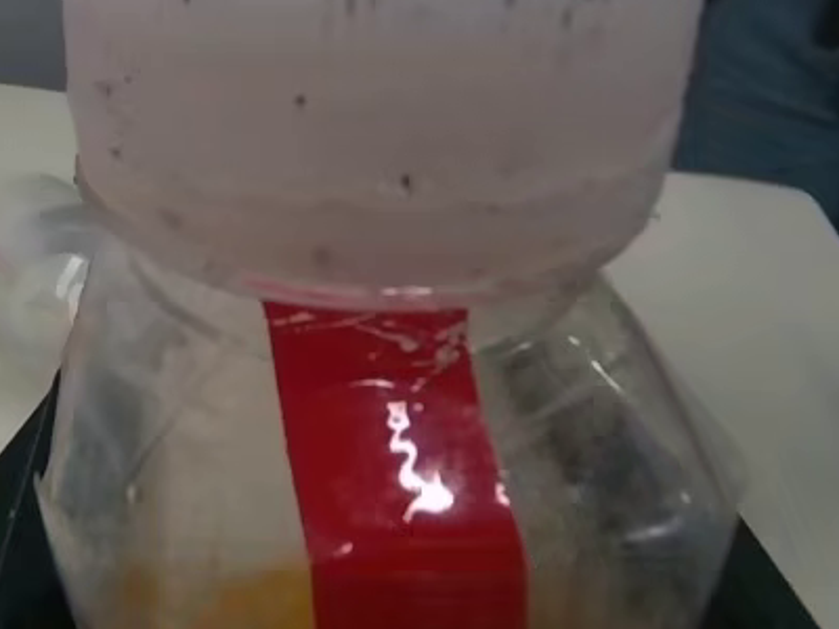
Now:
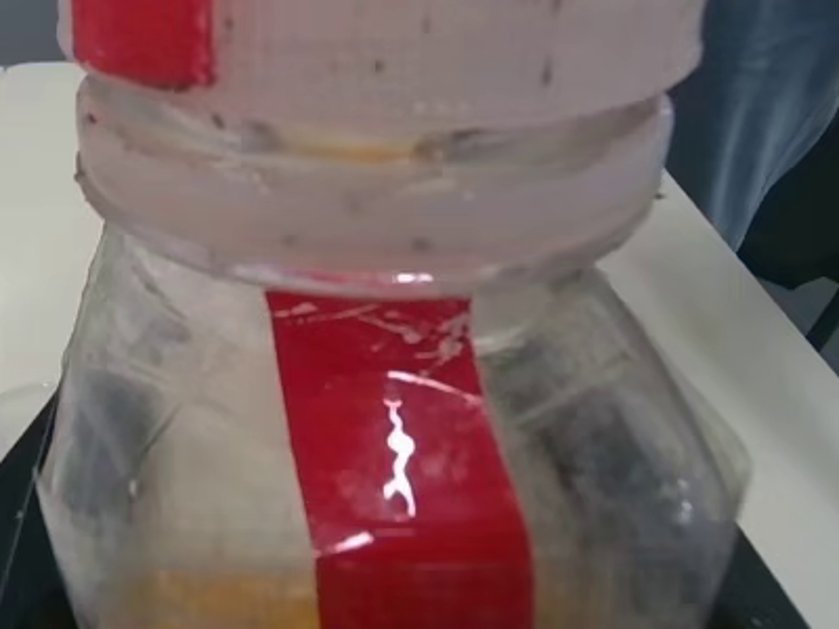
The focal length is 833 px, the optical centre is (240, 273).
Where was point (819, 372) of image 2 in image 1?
out of view
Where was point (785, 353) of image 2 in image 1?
out of view
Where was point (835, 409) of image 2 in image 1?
out of view
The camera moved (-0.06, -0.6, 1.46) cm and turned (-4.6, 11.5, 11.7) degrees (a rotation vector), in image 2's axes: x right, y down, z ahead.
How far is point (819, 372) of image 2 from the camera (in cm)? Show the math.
Same point in image 1: out of view, so can't triangulate
Estimated depth ≈ 28.5 cm
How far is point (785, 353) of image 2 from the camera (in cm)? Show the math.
Same point in image 1: out of view, so can't triangulate
Estimated depth ≈ 29.4 cm
